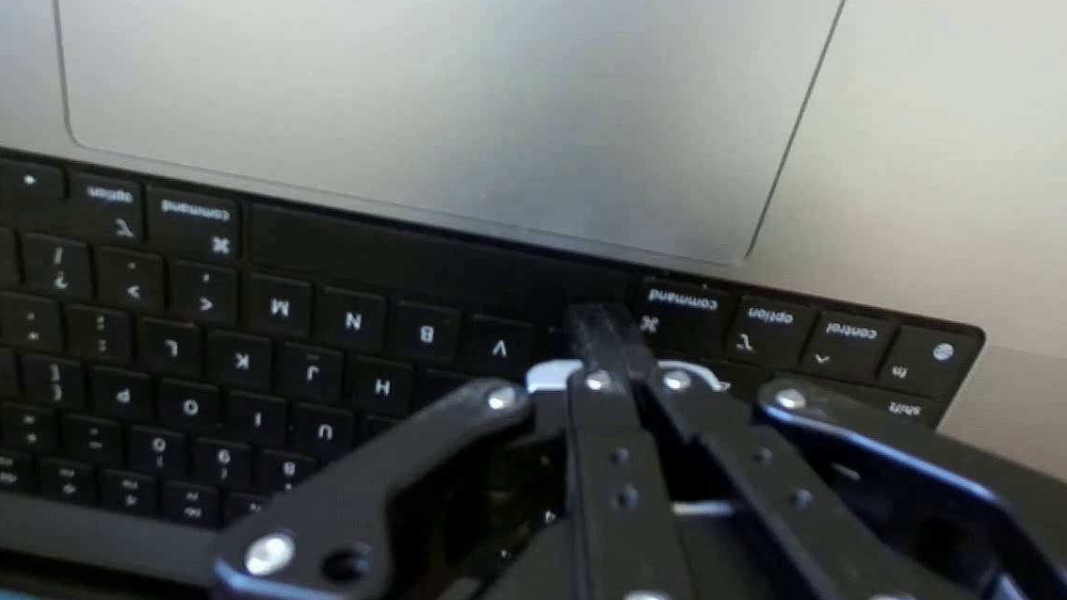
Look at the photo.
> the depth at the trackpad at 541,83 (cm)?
Looks like 15 centimeters.
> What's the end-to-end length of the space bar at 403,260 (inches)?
4 inches end to end.
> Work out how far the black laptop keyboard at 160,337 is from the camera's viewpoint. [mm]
I'd say 184 millimeters.
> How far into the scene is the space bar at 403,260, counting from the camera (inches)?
Close to 7 inches.
